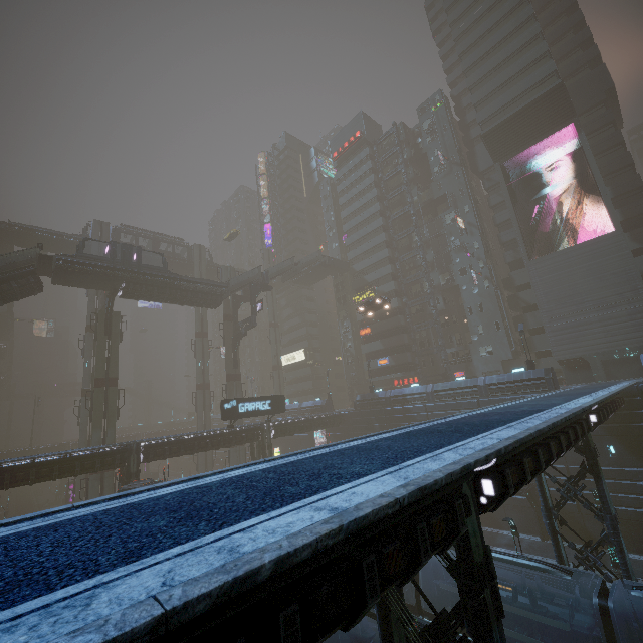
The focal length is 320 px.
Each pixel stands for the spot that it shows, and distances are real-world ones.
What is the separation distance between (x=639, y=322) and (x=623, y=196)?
15.1 meters

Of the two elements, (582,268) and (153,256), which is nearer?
(582,268)

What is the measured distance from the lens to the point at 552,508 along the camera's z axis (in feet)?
56.5

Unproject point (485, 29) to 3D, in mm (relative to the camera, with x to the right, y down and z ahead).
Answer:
(22226, -39490, 43500)

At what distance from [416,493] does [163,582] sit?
109 inches

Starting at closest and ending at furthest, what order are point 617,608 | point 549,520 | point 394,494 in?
1. point 394,494
2. point 617,608
3. point 549,520

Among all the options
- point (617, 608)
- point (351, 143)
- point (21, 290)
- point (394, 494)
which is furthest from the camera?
point (351, 143)

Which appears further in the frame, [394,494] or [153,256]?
[153,256]

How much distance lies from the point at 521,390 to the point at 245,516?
109 feet

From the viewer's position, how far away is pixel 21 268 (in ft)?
98.9

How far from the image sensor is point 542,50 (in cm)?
3819

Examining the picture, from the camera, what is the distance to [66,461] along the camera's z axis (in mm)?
24922

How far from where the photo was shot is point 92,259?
33.6 metres

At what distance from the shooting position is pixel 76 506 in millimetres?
5340

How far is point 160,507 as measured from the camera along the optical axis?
181 inches

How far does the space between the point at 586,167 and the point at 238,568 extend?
71069 mm

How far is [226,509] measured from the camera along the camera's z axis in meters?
4.09

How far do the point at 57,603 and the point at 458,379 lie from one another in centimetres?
3836

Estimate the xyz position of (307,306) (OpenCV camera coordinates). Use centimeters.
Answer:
(-313, -336, 7412)

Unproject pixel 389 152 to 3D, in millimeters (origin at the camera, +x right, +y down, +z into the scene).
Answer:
(12201, -30458, 57844)

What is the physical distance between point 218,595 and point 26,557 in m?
2.61

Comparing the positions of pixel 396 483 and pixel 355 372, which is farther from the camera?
pixel 355 372

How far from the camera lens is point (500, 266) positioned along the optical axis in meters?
54.7
